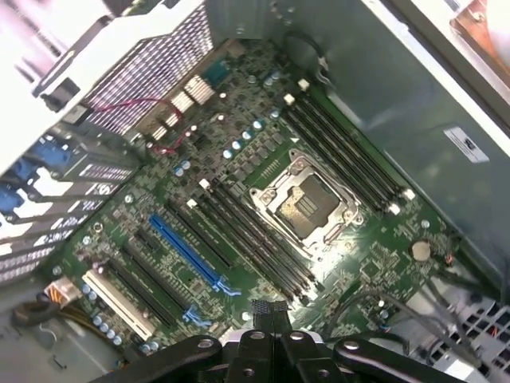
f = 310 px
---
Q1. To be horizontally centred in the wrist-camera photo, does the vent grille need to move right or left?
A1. Right

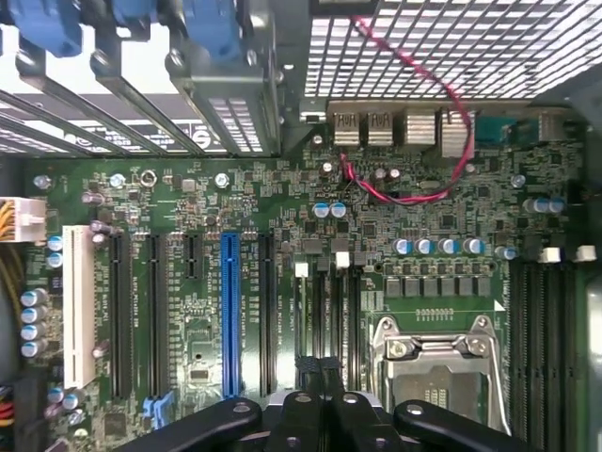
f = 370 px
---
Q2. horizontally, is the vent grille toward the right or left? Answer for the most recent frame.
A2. Right

